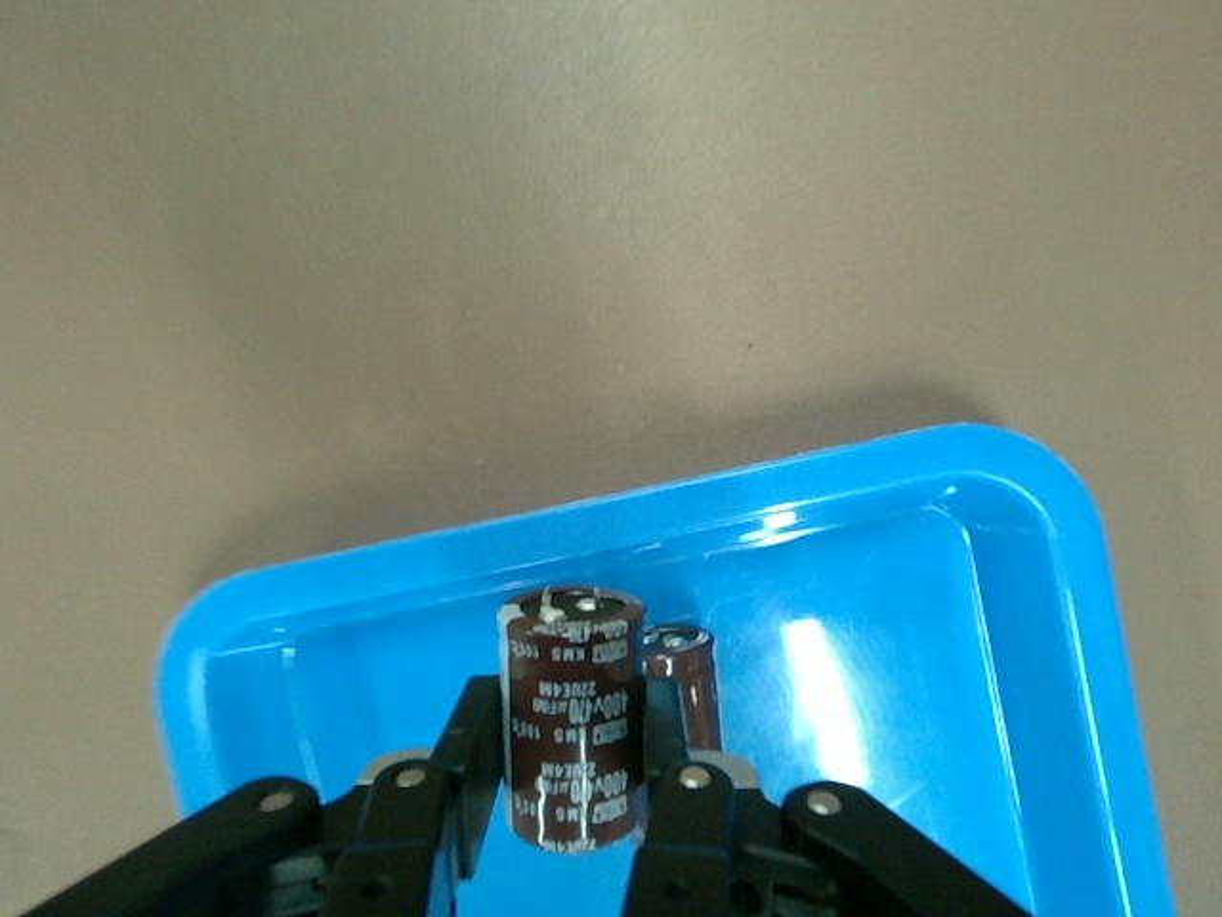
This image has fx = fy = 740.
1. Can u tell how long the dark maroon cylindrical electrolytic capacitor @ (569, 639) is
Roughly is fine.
2 in.
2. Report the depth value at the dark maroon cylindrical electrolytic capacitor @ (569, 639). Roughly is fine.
5 in.
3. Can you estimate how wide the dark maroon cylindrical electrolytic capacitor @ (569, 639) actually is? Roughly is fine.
1 in.
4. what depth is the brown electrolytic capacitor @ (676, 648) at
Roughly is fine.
8 in.
